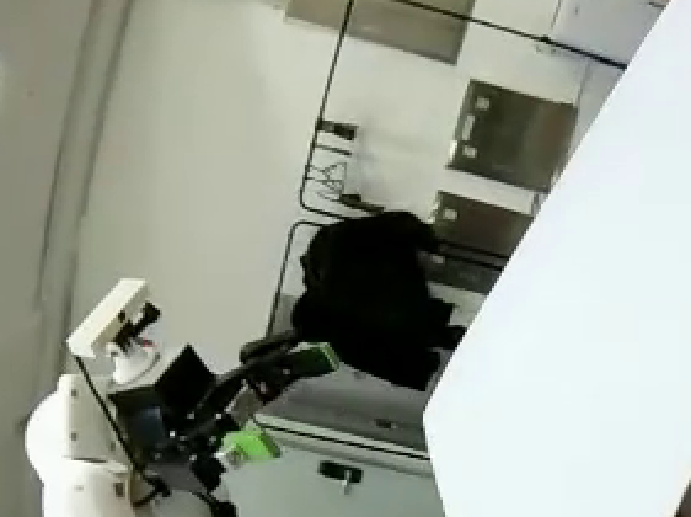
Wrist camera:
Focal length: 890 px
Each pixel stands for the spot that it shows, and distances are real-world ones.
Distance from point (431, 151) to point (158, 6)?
153 cm.
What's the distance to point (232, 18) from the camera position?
420 cm.
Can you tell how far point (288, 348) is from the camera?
67 cm.
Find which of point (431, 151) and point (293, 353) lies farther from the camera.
Point (431, 151).
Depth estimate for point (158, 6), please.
423 cm.
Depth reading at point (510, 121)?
414 cm.
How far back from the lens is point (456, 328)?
426 cm.
